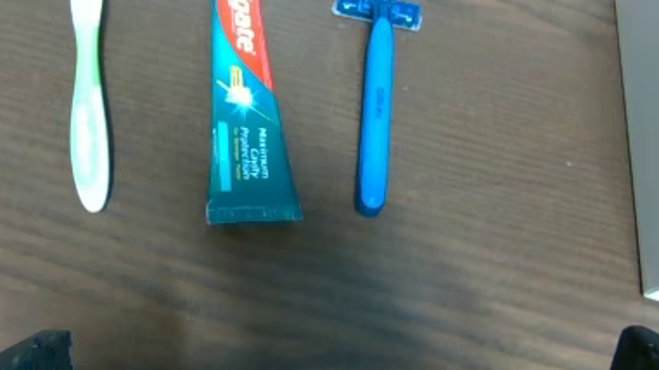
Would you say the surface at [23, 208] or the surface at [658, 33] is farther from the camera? surface at [658, 33]
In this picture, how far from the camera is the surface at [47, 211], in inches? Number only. 7.7
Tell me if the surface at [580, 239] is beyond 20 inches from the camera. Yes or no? no
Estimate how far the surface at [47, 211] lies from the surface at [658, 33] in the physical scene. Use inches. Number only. 10.8
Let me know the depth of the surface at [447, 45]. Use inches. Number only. 10.7
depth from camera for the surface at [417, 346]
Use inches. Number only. 7.8
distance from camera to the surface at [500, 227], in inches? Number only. 9.0
